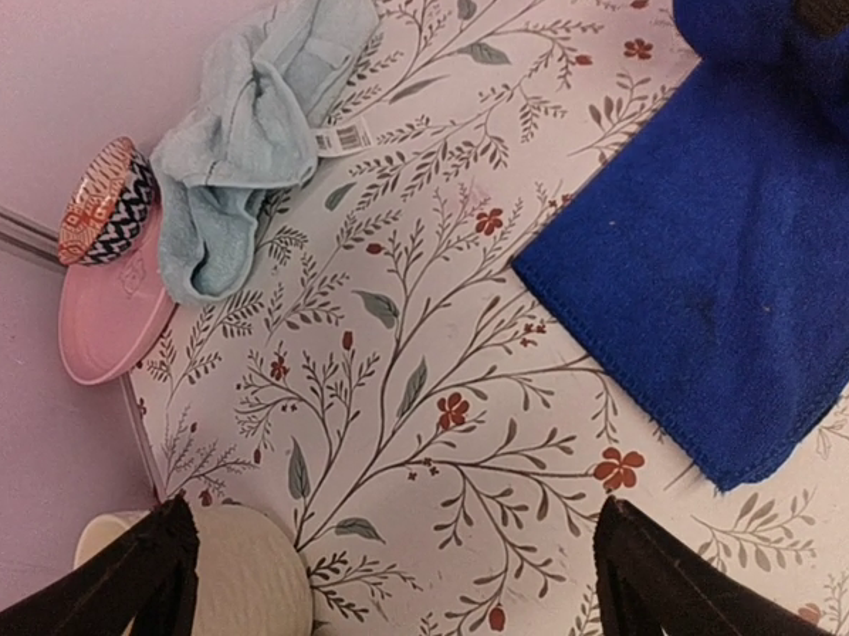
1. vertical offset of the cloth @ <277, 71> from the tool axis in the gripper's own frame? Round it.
It's 0.09 m up in the gripper's frame.
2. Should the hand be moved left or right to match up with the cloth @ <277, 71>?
Pretty sure it's left.
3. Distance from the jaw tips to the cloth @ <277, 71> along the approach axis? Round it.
Close to 0.26 m.
